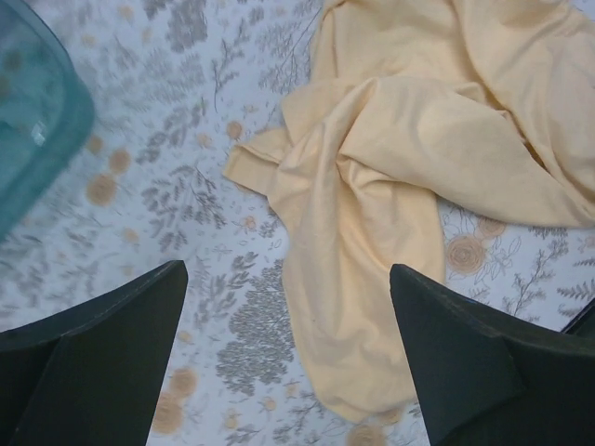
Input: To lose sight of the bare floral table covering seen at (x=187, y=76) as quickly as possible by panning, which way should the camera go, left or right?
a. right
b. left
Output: a
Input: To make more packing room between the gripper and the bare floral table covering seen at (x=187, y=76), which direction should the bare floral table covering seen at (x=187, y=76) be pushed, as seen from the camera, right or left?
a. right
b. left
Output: b
